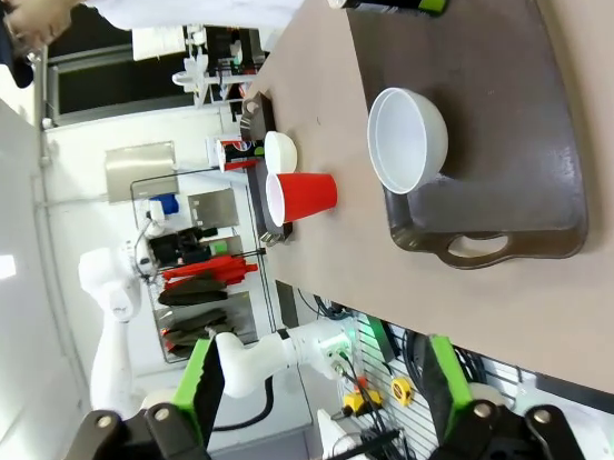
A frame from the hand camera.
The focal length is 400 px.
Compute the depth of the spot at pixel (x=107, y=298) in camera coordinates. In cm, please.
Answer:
That's 82.3 cm.
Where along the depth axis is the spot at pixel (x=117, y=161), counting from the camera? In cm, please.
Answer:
Depth: 424.6 cm.
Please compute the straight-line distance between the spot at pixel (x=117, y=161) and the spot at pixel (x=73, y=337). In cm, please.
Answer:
The distance is about 212.3 cm.
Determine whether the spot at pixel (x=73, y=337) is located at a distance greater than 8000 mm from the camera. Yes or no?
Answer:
No.
